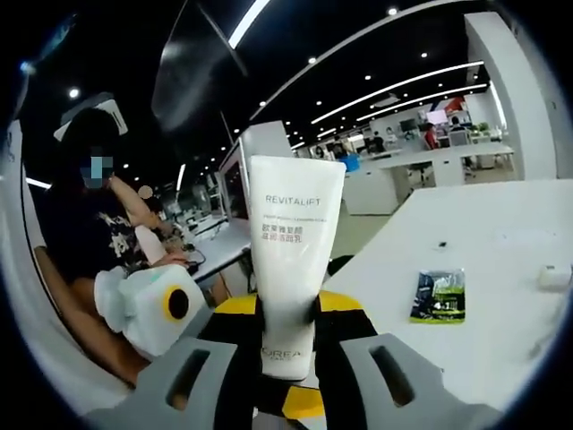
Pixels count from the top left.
**How far is the spot at pixel (369,260) from where the picture was taken?**
The spot at pixel (369,260) appears at a camera distance of 51.0 cm.

**From where the camera is, is the spot at pixel (441,236) the more distant one compared to the spot at pixel (428,180)?**
no

**How much distance separates the camera from the spot at pixel (277,302)?**
The distance from the camera to the spot at pixel (277,302) comes out to 8.9 cm.

**camera to the spot at pixel (411,218) distance pls**
The spot at pixel (411,218) is at a depth of 64.1 cm.

**what depth is the spot at pixel (292,141) at**
In camera coordinates, the spot at pixel (292,141) has a depth of 532.5 cm.

**Find the distance between the spot at pixel (313,269) and the camera.**
Measured from the camera, the spot at pixel (313,269) is 8.6 cm away.

